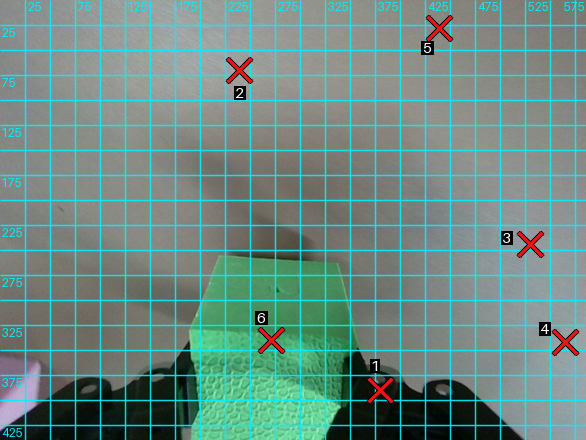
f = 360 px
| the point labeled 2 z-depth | 7in. |
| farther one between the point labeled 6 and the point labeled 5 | The point labeled 5. |
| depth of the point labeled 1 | 4in. |
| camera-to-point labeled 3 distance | 8in. |
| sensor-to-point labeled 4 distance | 9in. |
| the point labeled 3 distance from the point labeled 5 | 5in. |
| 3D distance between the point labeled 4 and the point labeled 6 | 8in. |
